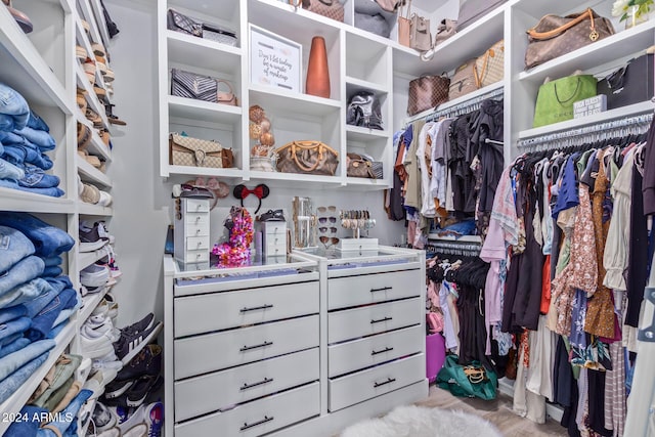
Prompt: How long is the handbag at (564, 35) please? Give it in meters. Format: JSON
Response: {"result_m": 0.42}

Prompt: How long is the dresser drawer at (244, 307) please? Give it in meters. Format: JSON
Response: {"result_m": 0.61}

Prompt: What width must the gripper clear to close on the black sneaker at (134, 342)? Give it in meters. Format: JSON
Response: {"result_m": 0.11}

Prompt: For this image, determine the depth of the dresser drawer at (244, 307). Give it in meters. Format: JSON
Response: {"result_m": 1.62}

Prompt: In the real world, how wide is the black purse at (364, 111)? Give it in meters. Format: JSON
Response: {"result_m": 0.23}

